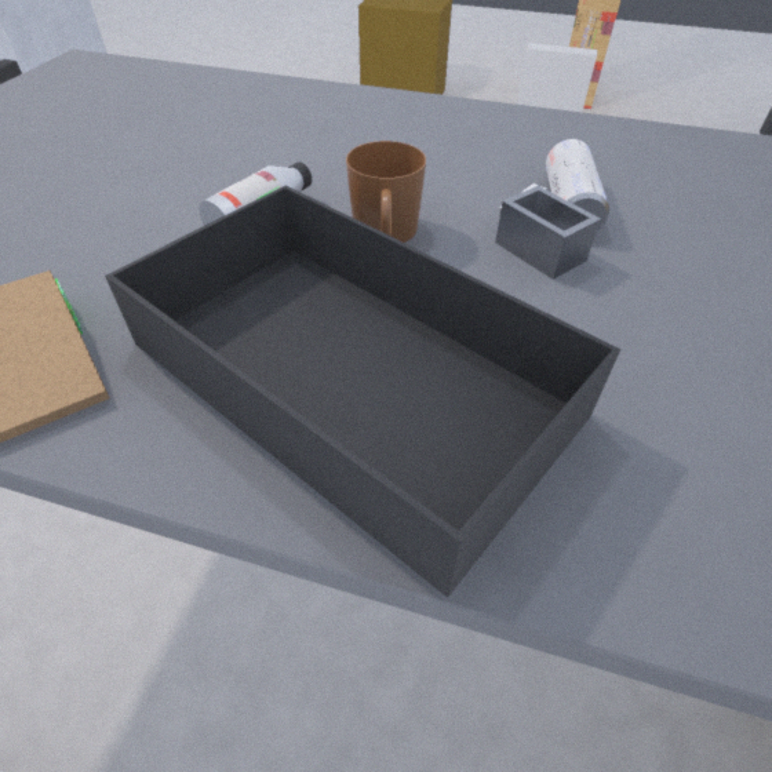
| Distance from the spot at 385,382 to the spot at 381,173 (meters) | 0.282 metres |
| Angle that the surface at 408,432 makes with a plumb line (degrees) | 90° |
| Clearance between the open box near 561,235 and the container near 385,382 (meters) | 0.140 metres |
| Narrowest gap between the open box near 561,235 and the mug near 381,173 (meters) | 0.084 metres |
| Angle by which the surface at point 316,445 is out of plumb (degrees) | 0° |
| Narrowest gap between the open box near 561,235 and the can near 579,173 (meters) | 0.008 metres |
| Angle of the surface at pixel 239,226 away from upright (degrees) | 0° |
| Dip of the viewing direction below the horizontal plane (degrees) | 48° |
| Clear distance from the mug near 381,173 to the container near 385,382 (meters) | 0.041 metres |
